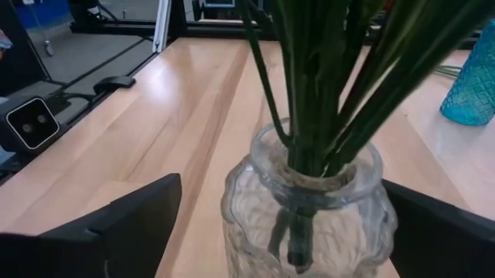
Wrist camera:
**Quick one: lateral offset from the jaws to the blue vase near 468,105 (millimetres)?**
right 258 millimetres

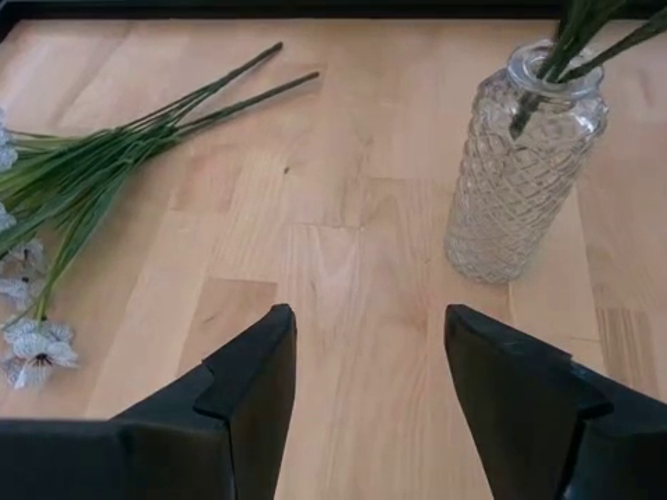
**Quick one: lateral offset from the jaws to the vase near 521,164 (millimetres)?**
right 71 millimetres

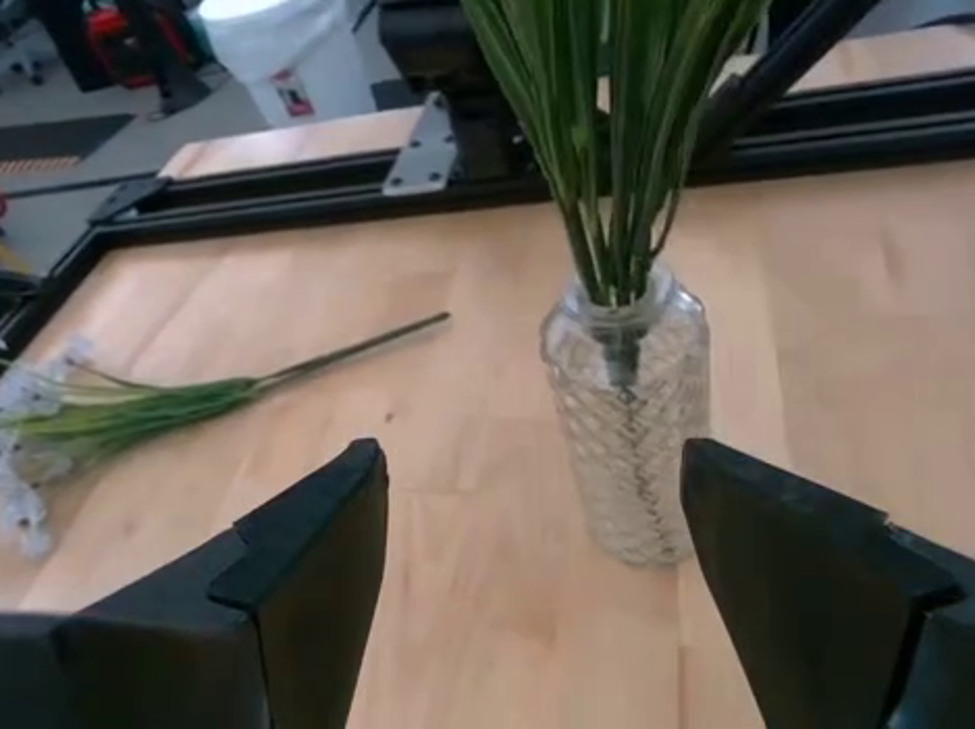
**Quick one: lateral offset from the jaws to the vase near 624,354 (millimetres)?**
right 35 millimetres

